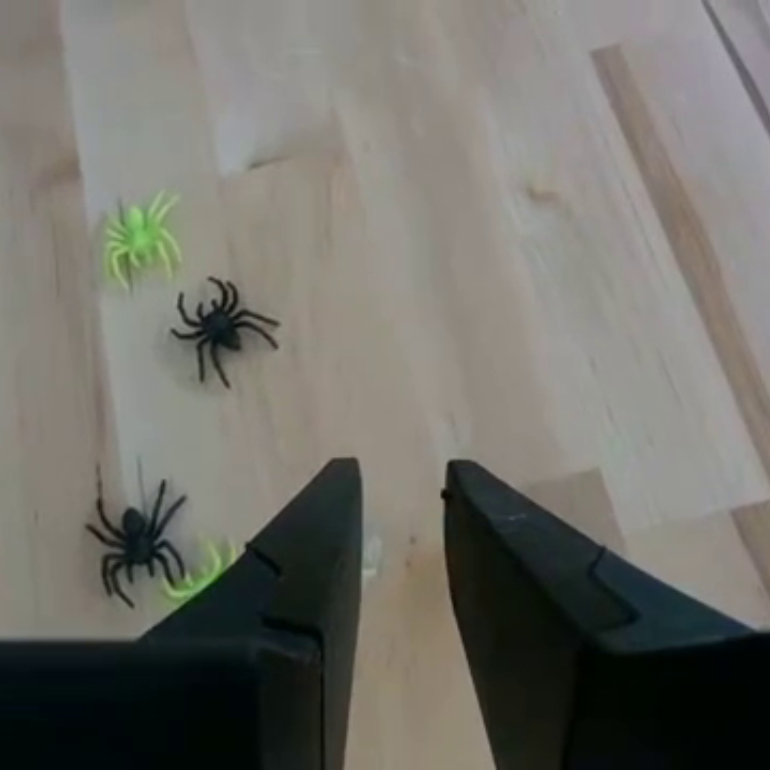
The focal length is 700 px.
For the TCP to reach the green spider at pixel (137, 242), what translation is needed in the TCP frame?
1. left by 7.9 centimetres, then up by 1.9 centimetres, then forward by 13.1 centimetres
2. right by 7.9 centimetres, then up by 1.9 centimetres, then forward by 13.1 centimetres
1. left by 7.9 centimetres, then up by 1.9 centimetres, then forward by 13.1 centimetres
